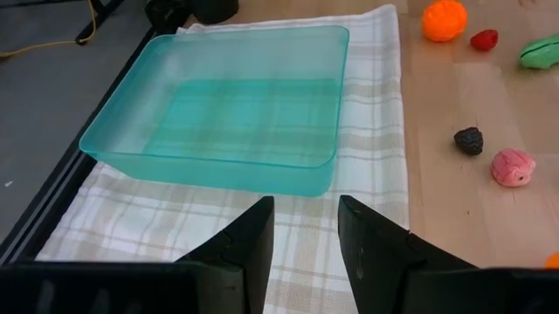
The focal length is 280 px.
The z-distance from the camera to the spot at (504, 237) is 0.227 meters.
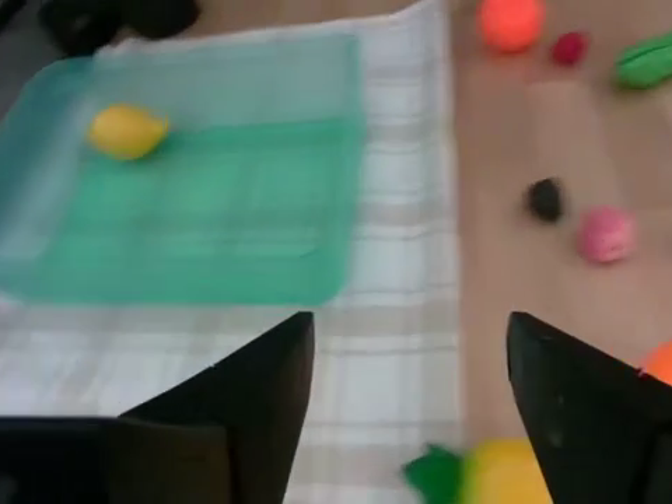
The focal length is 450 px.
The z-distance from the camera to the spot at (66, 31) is 0.522 meters.
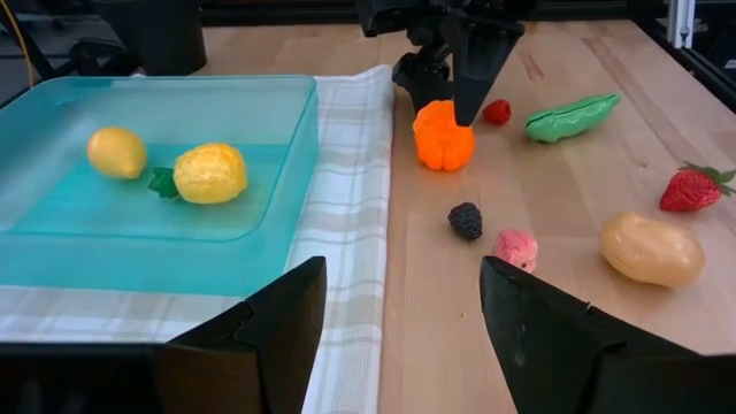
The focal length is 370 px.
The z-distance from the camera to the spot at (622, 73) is 0.444 meters.
